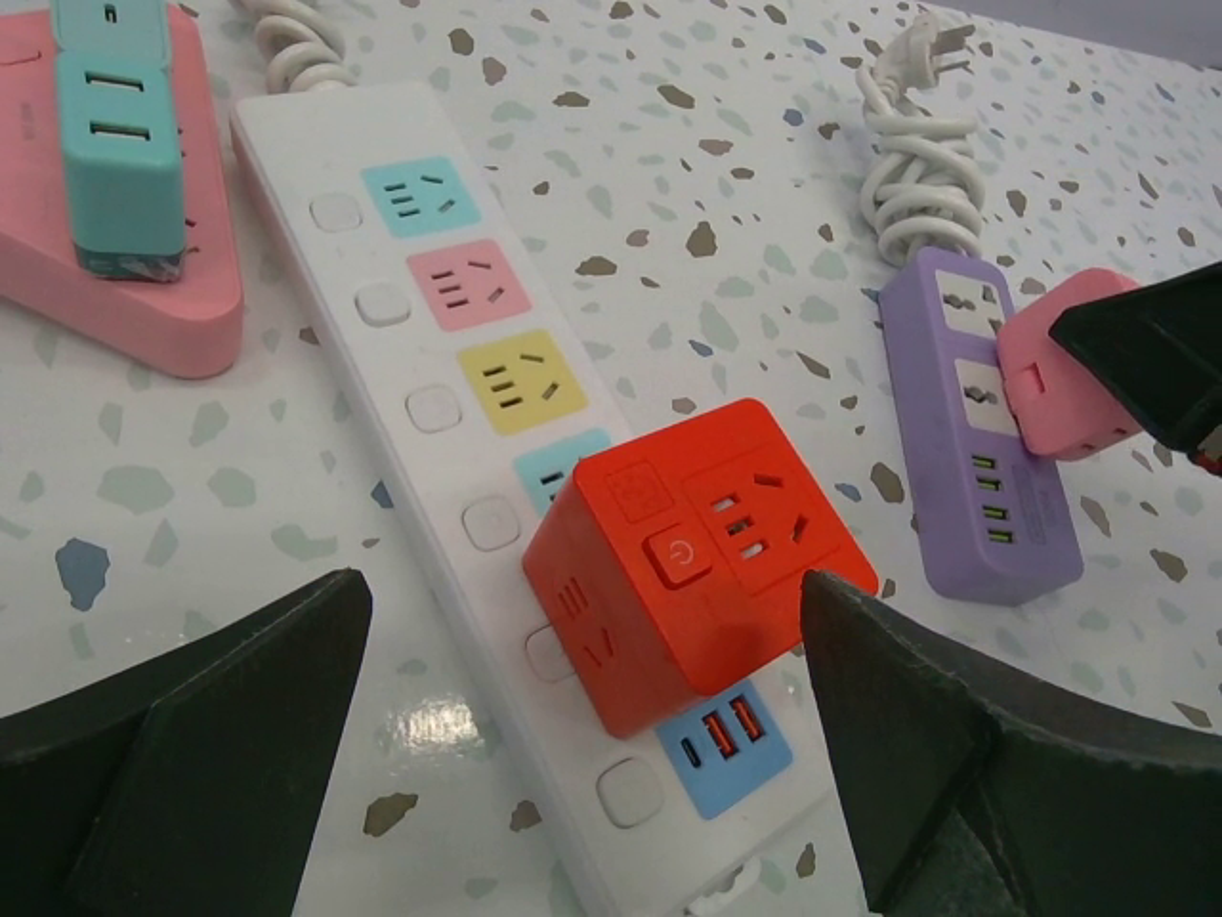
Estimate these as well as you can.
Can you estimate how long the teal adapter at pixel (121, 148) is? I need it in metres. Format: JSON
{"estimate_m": 0.057}
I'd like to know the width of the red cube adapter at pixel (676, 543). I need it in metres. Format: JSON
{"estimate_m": 0.078}
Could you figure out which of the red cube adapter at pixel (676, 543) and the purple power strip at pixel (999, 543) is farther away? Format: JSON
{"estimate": "purple power strip"}
